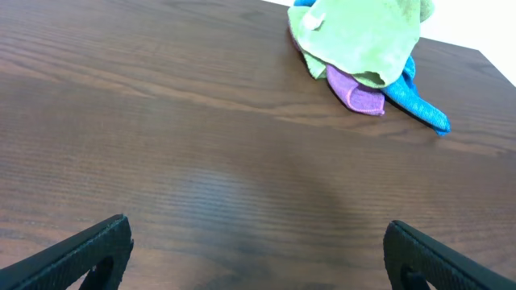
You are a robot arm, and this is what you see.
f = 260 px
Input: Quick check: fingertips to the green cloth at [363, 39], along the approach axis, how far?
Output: 31.4 cm
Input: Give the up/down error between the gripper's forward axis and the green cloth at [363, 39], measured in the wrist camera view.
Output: 5.3 cm up
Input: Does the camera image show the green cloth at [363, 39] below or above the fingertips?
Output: above
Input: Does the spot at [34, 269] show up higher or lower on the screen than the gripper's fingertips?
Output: lower
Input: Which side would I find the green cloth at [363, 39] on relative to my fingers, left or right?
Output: right
